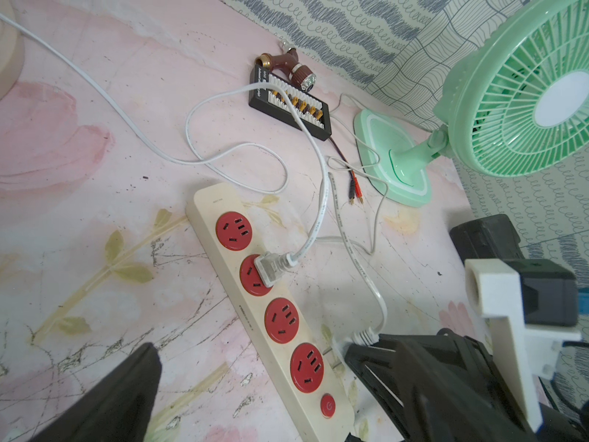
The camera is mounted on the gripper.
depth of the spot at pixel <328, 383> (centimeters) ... 23.9
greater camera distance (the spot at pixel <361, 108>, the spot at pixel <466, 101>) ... spot at pixel <361, 108>
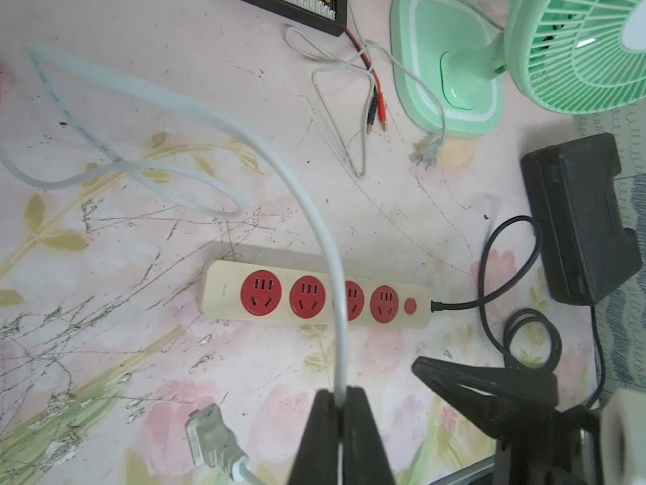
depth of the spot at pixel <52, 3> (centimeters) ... 26.8
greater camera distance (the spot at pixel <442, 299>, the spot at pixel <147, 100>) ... spot at pixel <442, 299>
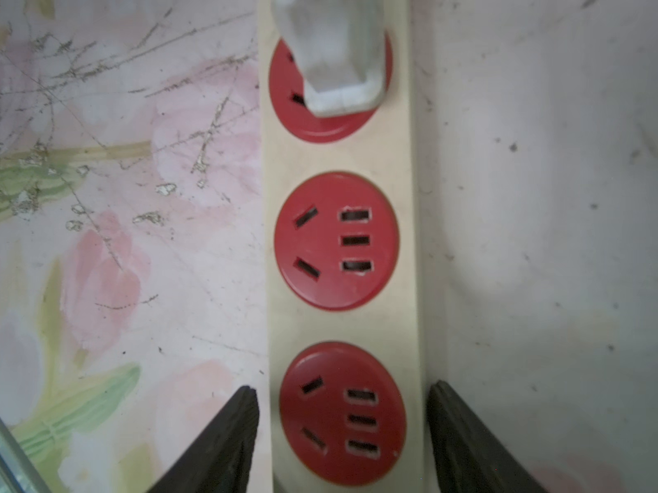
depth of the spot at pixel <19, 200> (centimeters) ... 18.2
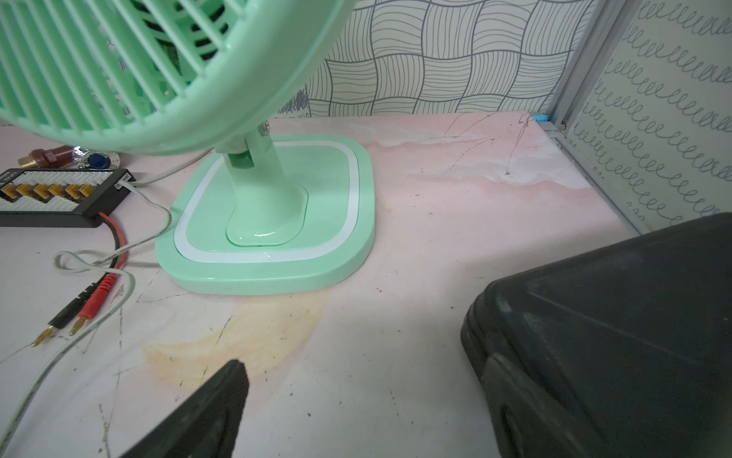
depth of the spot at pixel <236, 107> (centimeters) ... 8.3
